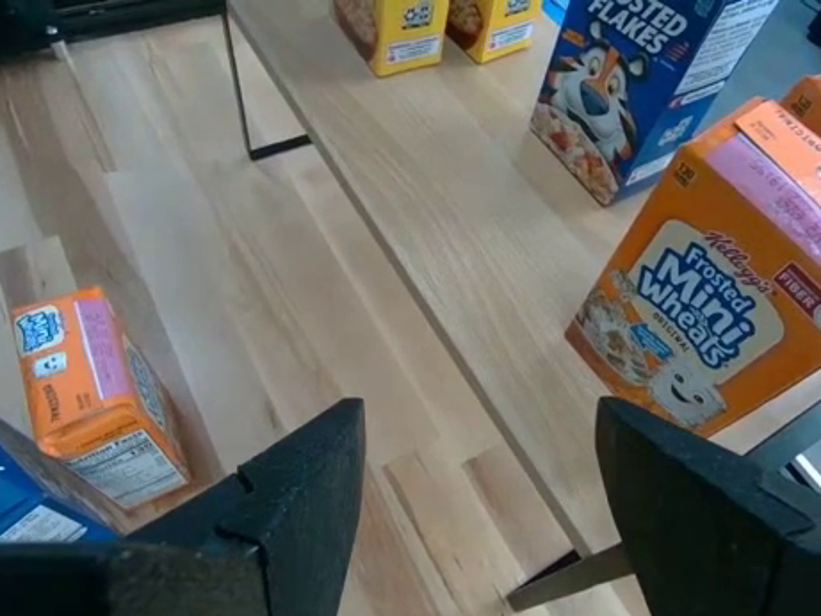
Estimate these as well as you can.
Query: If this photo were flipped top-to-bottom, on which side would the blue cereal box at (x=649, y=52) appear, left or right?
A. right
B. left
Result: A
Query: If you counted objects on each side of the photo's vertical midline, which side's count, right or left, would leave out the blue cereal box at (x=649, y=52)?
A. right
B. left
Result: B
